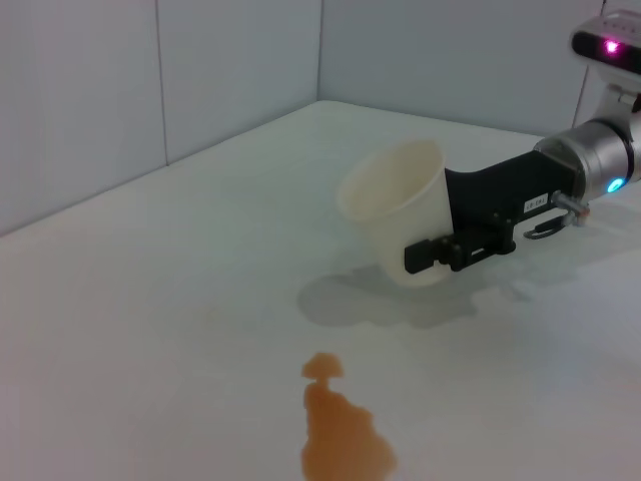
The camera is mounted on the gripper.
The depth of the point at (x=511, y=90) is 85.7 cm.
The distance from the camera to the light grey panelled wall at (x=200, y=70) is 67.9 cm.
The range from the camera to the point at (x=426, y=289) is 47.1 cm.
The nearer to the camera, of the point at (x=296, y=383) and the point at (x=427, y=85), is the point at (x=296, y=383).
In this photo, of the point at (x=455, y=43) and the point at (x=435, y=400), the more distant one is the point at (x=455, y=43).
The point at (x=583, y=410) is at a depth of 36.1 cm.
